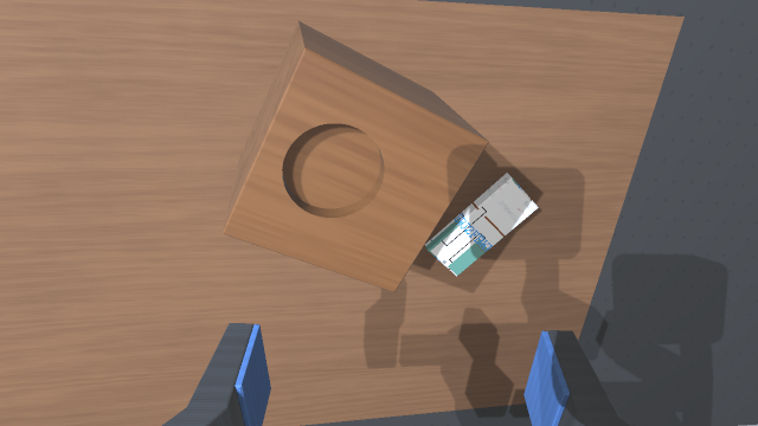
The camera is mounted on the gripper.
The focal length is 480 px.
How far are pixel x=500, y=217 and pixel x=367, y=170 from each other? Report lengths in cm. 10 cm.
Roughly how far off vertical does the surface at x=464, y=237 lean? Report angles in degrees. 90 degrees.
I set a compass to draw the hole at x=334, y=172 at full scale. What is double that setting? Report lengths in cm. 3 cm.
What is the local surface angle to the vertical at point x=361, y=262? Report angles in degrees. 90 degrees.
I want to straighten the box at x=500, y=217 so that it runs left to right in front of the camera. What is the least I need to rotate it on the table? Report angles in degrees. 43 degrees.
